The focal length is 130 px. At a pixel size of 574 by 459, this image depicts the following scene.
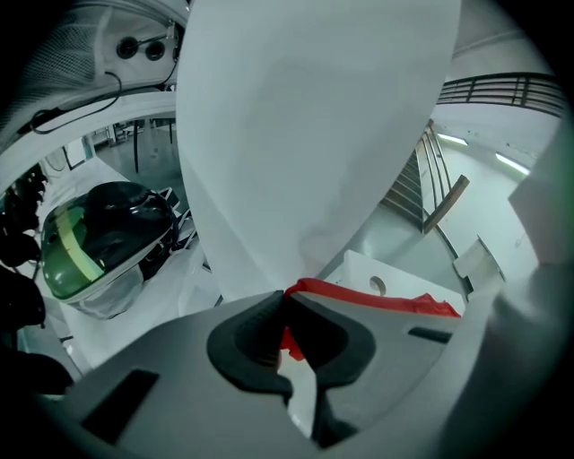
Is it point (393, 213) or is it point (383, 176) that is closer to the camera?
point (383, 176)

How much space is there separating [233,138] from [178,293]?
0.42m

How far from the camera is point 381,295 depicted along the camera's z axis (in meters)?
0.28

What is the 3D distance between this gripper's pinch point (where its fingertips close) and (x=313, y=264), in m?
0.06

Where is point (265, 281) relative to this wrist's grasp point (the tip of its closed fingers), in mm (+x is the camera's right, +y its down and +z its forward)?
(-44, 43, 121)

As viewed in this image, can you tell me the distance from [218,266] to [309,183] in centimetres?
26.0

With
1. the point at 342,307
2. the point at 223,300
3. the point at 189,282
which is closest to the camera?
the point at 342,307

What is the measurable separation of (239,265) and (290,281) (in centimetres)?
9.0

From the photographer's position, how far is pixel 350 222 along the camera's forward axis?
111 mm

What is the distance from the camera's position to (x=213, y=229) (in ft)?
0.60

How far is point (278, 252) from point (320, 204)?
0.275 feet

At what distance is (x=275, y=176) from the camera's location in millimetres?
105

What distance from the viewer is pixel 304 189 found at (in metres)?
0.10

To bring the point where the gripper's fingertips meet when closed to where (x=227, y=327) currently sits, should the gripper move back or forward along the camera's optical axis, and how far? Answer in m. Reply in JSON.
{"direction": "back", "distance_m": 0.052}

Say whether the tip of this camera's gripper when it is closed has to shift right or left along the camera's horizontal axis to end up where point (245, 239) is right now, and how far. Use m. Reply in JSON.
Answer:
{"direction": "left", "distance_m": 0.059}

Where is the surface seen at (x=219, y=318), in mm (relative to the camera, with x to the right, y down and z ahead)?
(-36, 51, 62)

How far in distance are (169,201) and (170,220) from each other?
0.655 ft

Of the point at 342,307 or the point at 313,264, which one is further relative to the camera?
the point at 313,264

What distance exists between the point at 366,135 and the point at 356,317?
0.11 m

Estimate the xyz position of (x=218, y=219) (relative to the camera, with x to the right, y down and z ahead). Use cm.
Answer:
(-8.4, -1.0, 16.1)

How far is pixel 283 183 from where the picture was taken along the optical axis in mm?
107

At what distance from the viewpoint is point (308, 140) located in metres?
0.08

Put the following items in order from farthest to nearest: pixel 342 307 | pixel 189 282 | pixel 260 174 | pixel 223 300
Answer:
pixel 223 300 → pixel 189 282 → pixel 260 174 → pixel 342 307

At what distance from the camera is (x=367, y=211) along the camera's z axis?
0.10m

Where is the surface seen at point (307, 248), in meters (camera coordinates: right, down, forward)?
(0.024, 0.024, 0.146)

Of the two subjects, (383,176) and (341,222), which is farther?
(341,222)

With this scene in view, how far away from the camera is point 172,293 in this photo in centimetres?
29.3
